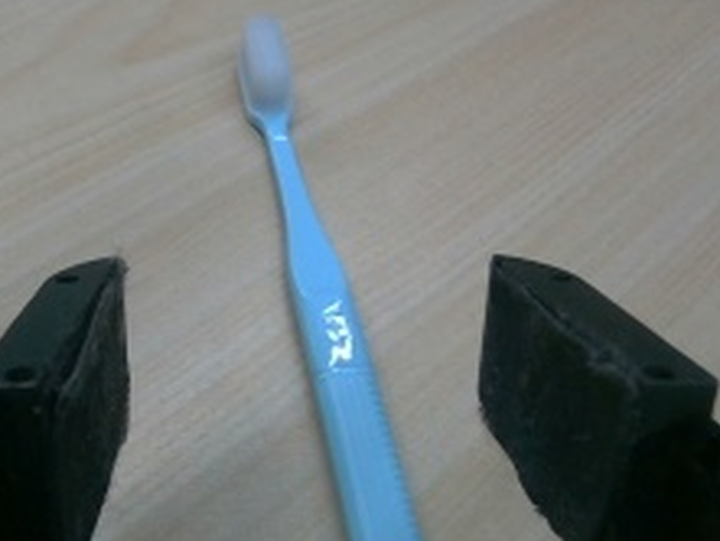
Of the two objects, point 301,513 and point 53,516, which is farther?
point 301,513

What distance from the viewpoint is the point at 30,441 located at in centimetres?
6.3

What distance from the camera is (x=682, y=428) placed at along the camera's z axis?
0.238 feet

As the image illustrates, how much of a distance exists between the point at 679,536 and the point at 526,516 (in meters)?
0.070

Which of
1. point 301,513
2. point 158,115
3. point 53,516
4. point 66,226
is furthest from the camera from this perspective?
point 158,115

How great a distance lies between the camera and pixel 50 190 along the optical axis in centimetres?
15.9

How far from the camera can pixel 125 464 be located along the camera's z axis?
130 millimetres

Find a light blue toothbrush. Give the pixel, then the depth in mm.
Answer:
(333, 340), 147 mm

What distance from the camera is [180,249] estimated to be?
0.519 feet

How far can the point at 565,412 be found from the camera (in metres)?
0.083

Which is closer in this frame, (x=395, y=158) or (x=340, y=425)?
(x=340, y=425)

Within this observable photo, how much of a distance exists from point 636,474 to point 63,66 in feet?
0.555

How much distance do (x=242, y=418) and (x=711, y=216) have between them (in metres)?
0.134

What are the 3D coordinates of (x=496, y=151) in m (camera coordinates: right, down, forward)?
(0.035, -0.032, 0.195)

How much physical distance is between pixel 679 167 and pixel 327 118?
0.097 metres

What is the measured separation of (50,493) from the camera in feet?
0.213

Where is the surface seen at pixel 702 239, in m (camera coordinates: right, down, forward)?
(0.085, -0.008, 0.193)

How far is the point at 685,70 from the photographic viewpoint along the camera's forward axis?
0.758ft
